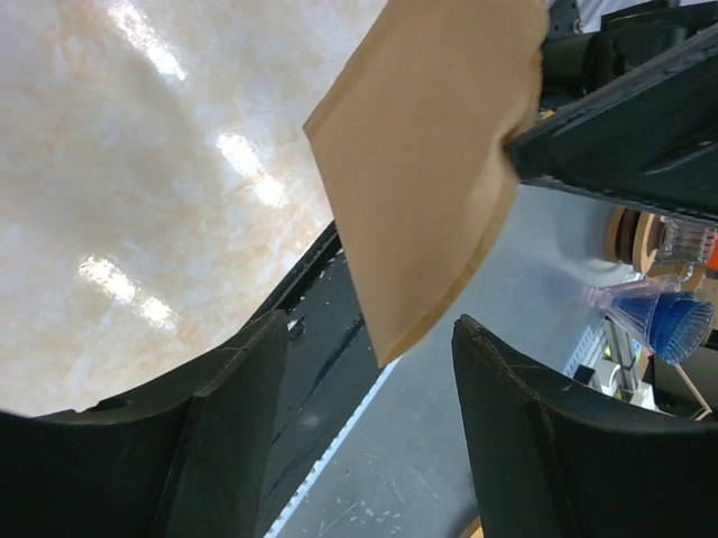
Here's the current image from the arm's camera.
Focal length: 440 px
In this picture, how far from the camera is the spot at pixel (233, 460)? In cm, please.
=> 9.4 cm
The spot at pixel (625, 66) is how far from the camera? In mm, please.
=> 336 mm
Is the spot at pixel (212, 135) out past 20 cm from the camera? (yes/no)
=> yes
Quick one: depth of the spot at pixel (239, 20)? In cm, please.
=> 24.4 cm
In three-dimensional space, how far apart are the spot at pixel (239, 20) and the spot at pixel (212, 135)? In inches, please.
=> 2.6 in
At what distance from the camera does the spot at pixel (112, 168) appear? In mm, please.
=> 220 mm
